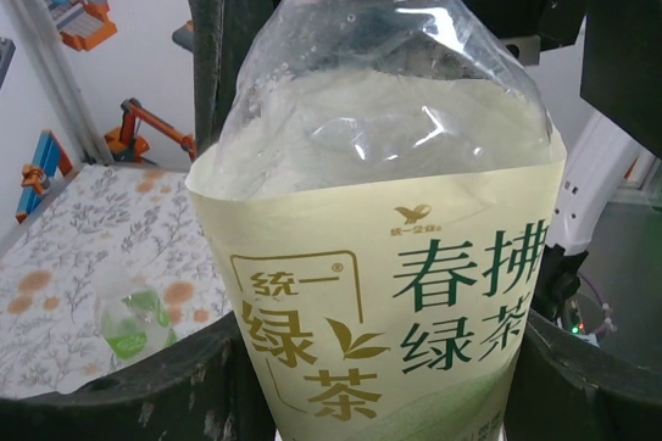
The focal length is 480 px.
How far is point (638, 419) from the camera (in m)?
0.060
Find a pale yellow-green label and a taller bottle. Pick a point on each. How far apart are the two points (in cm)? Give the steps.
Pale yellow-green label: at (382, 295), depth ≈ 7.6 cm
Taller bottle: at (373, 193), depth ≈ 6.7 cm
Gap in the image plane ≈ 1.6 cm
Depth gap = 7.6 − 6.7 = 0.9 cm
Straight-line distance = √(gap in the image plane² + depth gap²) = √(1.6² + 0.9²) = 1.8 cm
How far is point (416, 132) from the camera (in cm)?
6.9
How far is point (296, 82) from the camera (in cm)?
7.3
